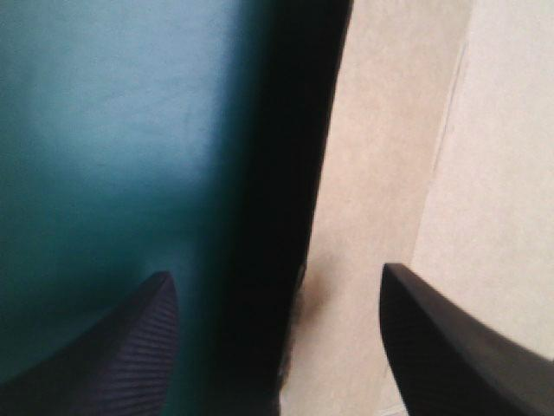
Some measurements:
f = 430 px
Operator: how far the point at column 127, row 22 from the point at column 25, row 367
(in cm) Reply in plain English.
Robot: The point at column 127, row 22 and the point at column 25, row 367 are 10.3 cm apart.
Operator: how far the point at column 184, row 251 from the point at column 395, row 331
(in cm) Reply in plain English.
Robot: The point at column 184, row 251 and the point at column 395, row 331 are 7.2 cm apart.
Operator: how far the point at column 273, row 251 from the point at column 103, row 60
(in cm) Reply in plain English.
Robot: The point at column 273, row 251 and the point at column 103, row 60 are 8.8 cm apart.
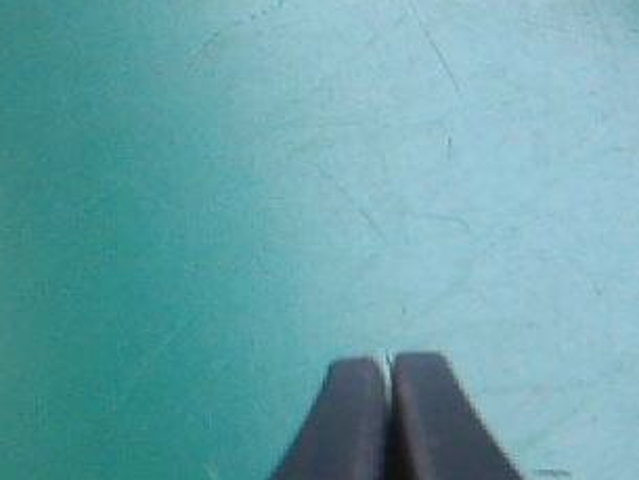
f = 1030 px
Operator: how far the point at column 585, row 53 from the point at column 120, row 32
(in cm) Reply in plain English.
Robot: The point at column 585, row 53 and the point at column 120, row 32 are 15.2 cm apart.
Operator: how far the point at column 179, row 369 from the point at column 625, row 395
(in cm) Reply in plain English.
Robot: The point at column 179, row 369 and the point at column 625, row 395 are 12.4 cm apart.
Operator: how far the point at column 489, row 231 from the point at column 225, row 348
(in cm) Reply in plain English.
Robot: The point at column 489, row 231 and the point at column 225, row 348 are 8.4 cm apart.
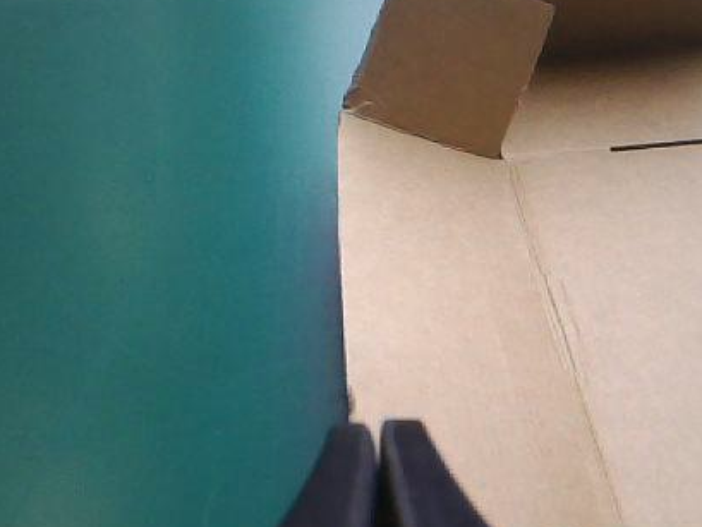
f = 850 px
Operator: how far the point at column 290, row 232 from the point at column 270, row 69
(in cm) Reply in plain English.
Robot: The point at column 290, row 232 and the point at column 270, row 69 are 18.2 cm apart.
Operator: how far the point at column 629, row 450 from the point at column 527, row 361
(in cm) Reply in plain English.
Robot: The point at column 629, row 450 and the point at column 527, row 361 are 5.6 cm apart.
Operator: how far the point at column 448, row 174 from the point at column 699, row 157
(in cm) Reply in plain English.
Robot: The point at column 448, row 174 and the point at column 699, row 157 are 13.9 cm apart.
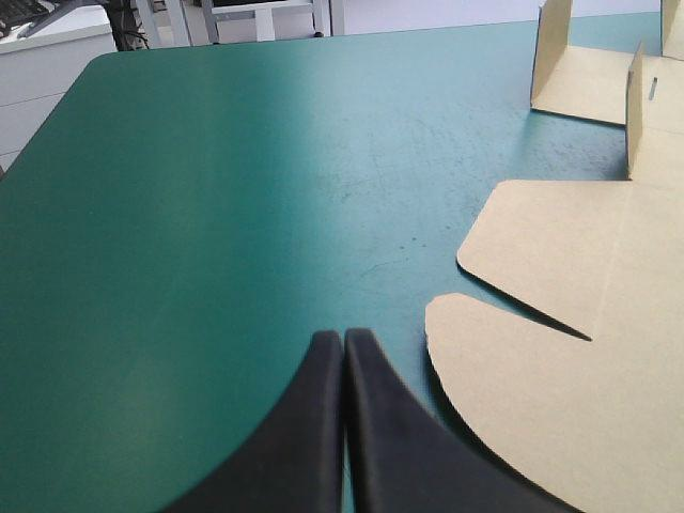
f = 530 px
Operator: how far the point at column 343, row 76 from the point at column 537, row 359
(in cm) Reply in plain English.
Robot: The point at column 343, row 76 and the point at column 537, row 359 are 42.2 cm apart.
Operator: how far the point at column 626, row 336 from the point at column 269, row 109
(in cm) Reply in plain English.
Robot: The point at column 626, row 336 and the point at column 269, row 109 are 40.5 cm apart.
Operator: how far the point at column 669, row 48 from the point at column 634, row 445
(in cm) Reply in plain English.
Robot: The point at column 669, row 48 and the point at column 634, row 445 are 53.7 cm apart.
